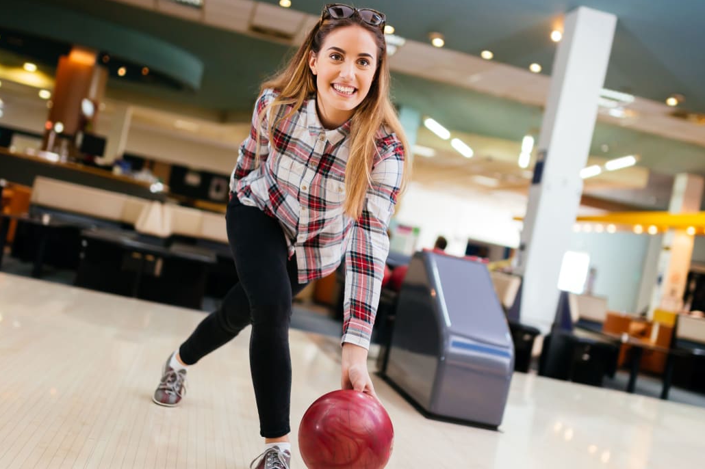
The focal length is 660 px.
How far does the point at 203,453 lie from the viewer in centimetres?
193

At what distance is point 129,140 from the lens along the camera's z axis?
22.6 meters

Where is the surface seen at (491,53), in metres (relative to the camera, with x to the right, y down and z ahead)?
(1.65, -2.15, 7.77)

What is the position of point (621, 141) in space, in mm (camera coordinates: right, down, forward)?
(4662, -1621, 11315)

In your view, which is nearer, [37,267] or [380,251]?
[380,251]

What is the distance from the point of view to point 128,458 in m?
1.77

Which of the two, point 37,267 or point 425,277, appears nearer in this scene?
point 425,277

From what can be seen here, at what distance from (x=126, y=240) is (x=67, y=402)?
325 centimetres

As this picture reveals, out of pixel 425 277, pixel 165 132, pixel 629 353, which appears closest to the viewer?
pixel 425 277

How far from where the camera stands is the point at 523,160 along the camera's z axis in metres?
12.3

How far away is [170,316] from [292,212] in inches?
116

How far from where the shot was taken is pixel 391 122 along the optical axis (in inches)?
69.0

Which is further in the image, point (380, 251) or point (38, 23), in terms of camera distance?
point (38, 23)

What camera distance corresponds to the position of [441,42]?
7.75 metres

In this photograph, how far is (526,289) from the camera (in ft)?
20.2

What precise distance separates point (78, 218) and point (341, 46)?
621 centimetres

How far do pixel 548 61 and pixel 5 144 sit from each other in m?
19.7

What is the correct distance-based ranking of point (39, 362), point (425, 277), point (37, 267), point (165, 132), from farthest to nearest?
point (165, 132) → point (37, 267) → point (425, 277) → point (39, 362)

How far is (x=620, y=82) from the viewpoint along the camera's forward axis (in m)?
7.72

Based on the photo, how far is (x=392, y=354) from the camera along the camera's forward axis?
13.1ft

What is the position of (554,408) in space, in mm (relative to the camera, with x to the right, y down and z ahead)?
(1275, 1101, 4117)

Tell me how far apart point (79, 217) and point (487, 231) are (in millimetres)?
22000

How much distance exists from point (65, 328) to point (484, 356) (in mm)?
2127
